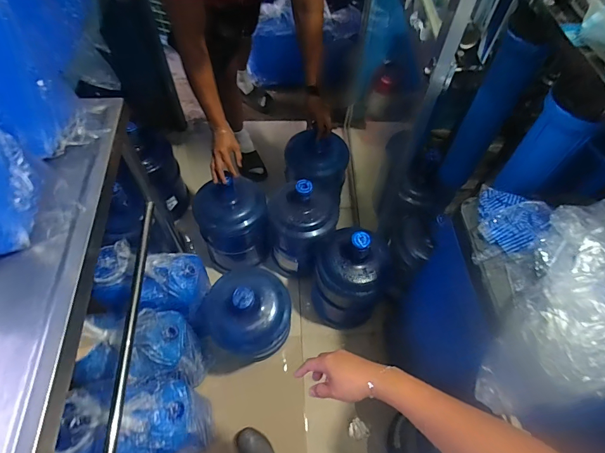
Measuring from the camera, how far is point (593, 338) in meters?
0.521

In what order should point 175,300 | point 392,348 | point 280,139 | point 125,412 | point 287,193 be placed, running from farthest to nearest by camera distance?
point 280,139
point 392,348
point 287,193
point 175,300
point 125,412

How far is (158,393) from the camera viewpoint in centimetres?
90.4

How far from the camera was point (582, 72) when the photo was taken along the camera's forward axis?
658 mm

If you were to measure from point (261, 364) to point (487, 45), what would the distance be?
4.923 ft

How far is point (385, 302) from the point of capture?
4.700ft

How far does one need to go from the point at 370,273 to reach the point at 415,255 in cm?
18.1

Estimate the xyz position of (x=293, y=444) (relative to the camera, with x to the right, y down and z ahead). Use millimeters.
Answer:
(-37, 914, 1506)

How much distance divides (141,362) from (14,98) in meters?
0.710

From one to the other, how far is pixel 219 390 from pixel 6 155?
1265 mm

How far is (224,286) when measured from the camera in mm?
1111

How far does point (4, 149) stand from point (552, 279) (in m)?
0.871

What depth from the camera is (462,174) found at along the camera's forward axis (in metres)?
1.193

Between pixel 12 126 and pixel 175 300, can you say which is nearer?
pixel 12 126

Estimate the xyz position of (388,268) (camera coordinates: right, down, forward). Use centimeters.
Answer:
(31.9, 15.7, 134.3)

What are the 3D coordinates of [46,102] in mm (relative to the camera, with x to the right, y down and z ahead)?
(-447, -217, 628)

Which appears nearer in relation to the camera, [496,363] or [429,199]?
[496,363]

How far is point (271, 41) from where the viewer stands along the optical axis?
1957 millimetres

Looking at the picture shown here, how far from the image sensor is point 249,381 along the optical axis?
62.13 inches

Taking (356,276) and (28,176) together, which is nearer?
(28,176)

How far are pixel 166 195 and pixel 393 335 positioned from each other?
1.082 m

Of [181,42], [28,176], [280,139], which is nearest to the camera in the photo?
[28,176]

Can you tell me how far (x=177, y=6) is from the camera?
2.955 feet
